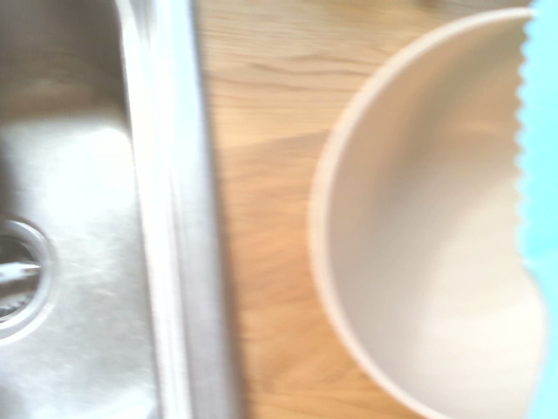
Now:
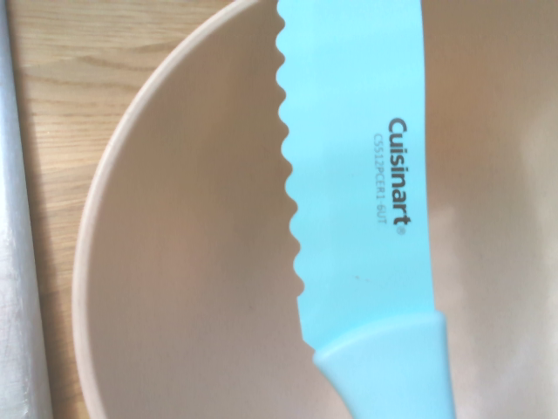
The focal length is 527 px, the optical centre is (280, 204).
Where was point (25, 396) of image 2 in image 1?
[214, 310]
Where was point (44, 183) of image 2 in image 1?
[223, 157]
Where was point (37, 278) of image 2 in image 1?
[219, 226]
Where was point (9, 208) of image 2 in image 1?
[200, 174]
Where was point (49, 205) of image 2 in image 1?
[225, 174]
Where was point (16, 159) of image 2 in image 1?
[204, 138]
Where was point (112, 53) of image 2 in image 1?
[273, 62]
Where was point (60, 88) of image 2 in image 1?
[235, 87]
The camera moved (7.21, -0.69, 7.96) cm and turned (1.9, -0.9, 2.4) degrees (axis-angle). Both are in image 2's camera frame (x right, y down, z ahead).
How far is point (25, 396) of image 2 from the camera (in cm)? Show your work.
In image 1: (214, 310)
Lens distortion: small
With the camera's turn undone = (214, 310) rotated by (-1.9, 0.9, -2.4) degrees = (227, 331)
Shift in x = 227 - 25 = 202 px
Pixels from centre = 227 - 280 = -53 px
Depth = (focal length × move right - pixels from centre × move ahead) / shift = (527 × 7.21 - (-53) × 7.96) / 202 = (3799.67 - (-421.88)) / 202 = 4221.55 / 202 = 20.9 cm
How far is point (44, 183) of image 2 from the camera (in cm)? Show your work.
In image 1: (223, 157)
Lens distortion: small
With the camera's turn undone = (223, 157) rotated by (-1.9, 0.9, -2.4) degrees = (230, 177)
Shift in x = 230 - 44 = 186 px
Pixels from centre = 230 - 280 = -50 px
Depth = (focal length × move right - pixels from centre × move ahead) / shift = (527 × 7.21 - (-50) × 7.96) / 186 = (3799.67 - (-398)) / 186 = 4197.67 / 186 = 22.6 cm
